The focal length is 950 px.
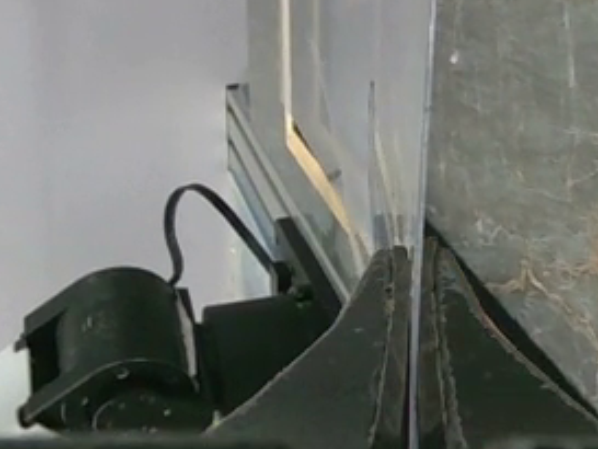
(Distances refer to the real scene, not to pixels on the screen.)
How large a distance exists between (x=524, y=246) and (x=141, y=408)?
0.808 ft

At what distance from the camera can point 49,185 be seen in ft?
2.59

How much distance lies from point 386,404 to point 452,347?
0.02 meters

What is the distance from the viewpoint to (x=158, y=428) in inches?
18.72

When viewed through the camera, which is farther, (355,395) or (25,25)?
(25,25)

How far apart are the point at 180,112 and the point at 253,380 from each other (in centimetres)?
34.7

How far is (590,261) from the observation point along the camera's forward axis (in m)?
0.25

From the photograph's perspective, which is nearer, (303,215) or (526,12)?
(526,12)

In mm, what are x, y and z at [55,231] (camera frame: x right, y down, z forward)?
(-195, 4, 807)

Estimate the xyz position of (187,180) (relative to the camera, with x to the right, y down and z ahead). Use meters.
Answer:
(-0.091, -0.038, 0.812)

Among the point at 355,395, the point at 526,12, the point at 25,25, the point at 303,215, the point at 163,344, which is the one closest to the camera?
the point at 355,395

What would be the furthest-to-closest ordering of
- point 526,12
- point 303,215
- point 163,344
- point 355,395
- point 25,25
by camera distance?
1. point 25,25
2. point 303,215
3. point 163,344
4. point 526,12
5. point 355,395

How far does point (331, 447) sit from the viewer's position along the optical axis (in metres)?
0.07

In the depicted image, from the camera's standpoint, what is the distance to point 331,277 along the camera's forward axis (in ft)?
1.73

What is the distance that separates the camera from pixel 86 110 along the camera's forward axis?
2.513ft

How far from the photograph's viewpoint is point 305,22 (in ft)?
1.73

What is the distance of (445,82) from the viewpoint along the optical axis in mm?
332

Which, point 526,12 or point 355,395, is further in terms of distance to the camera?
point 526,12

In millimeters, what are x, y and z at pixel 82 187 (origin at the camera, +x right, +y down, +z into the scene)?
(-172, -31, 794)

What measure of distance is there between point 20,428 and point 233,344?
0.11 meters

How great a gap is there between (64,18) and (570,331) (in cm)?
55.9

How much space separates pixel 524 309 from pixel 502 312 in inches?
0.57

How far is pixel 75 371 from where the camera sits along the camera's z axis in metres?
0.47
